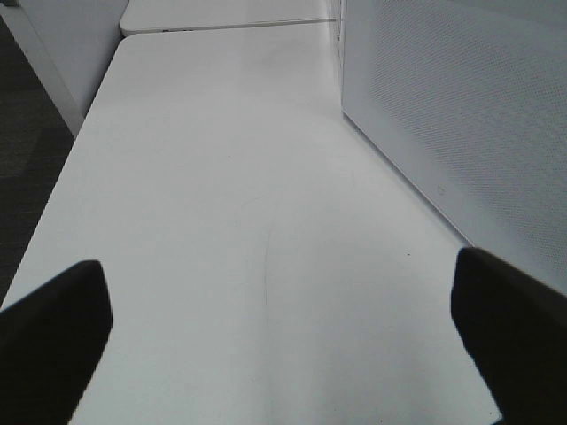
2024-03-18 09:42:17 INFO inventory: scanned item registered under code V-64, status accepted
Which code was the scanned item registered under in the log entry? The scanned item was registered under code V-64.
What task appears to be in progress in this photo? No specific task is evident, as the gripper is merely open with nothing held between its fingers.
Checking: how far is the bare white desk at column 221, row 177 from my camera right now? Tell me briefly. 50 cm from the camera.
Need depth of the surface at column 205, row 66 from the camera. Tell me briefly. Roughly 65 cm from the viewpoint.
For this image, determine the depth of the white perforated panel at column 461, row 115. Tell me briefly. It's about 35 cm away.
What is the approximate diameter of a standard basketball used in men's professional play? About 24 centimetres.
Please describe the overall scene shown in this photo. The photo looks onto a plain, pale surface with nothing resting on its open area. A grey panel with a finely textured face stands along the right side, and a dark area is visible at the far left. Two black gripper fingers extend inward from the lower left and lower right.
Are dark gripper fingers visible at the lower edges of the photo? Yes, a dark finger is visible at each lower side of the photo.
